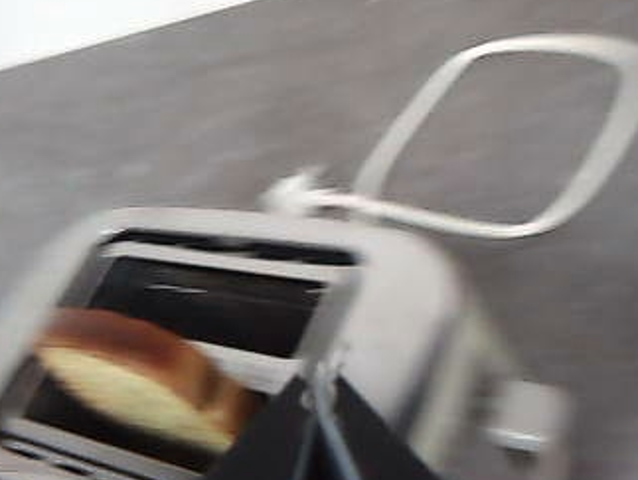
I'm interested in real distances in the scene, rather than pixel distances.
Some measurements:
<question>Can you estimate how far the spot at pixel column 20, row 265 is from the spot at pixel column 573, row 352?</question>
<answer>51.6 cm</answer>
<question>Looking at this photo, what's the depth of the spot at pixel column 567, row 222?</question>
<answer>55.3 cm</answer>
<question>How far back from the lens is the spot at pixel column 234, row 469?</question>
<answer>9.9 cm</answer>
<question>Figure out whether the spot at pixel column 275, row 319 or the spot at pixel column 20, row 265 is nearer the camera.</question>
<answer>The spot at pixel column 275, row 319</answer>
